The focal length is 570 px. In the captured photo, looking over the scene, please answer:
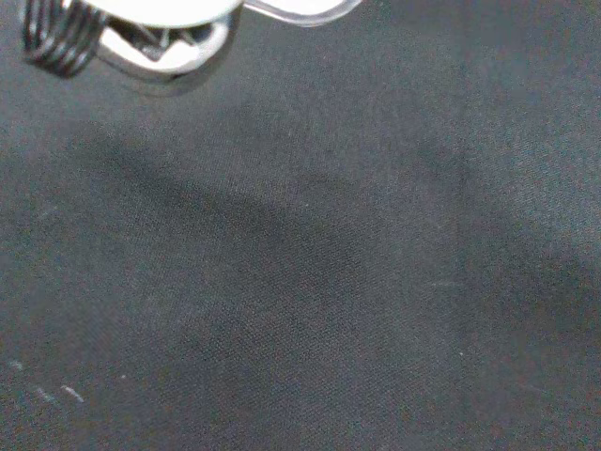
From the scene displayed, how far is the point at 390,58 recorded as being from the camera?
0.706ft

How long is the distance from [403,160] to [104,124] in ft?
0.314

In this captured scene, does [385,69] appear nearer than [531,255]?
No

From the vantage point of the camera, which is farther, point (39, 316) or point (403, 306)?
point (403, 306)

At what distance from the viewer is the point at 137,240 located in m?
0.159

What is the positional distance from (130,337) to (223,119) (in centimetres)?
7.6

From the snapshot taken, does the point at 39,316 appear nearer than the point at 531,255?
Yes

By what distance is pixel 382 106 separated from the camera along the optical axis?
0.202 meters

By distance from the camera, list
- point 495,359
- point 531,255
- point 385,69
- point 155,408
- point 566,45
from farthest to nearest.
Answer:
point 566,45, point 385,69, point 531,255, point 495,359, point 155,408

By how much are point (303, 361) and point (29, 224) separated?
0.082m

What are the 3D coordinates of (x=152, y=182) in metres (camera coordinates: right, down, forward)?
(-0.044, -0.013, 0.169)

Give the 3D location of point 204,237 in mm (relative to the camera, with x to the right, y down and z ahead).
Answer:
(-28, 3, 163)

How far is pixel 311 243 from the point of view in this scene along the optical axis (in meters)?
0.170

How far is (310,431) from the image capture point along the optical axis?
0.144 m

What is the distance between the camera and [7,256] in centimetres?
14.9

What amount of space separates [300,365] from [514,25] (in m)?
0.174

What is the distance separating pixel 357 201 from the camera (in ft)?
0.592

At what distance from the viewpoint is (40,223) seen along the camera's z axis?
156 millimetres

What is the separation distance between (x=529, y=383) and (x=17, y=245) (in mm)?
144

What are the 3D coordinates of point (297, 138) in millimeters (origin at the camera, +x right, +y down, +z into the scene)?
(-2, -29, 188)

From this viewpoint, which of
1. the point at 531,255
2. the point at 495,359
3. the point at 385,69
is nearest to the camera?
the point at 495,359

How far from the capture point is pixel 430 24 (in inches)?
9.04

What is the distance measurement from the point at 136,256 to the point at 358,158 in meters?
0.077
